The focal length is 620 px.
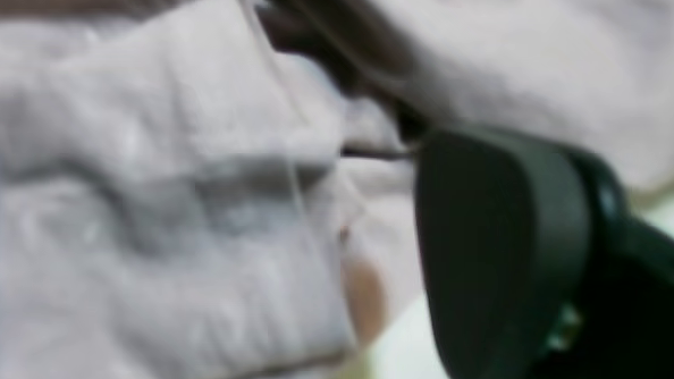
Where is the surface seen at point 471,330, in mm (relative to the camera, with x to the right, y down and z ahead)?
(17, 18, 85)

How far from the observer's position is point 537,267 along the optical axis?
0.074 meters

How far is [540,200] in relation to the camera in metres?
0.074

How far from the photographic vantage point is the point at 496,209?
80 mm

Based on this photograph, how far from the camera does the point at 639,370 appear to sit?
72 millimetres

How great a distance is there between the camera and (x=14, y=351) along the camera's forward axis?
93 mm

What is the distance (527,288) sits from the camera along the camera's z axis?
0.247 ft

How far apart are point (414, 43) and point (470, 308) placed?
6.1 cm

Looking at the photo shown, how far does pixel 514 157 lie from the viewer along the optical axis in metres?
0.078

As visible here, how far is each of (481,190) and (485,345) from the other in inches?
0.77

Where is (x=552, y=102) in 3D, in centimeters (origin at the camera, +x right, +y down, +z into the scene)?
(4.2, -1.7, 13.5)

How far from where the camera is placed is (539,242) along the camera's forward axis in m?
0.074

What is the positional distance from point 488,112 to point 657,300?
2.67 inches

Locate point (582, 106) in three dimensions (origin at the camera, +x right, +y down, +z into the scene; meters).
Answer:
(0.048, -0.017, 0.138)

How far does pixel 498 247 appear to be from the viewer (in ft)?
0.261
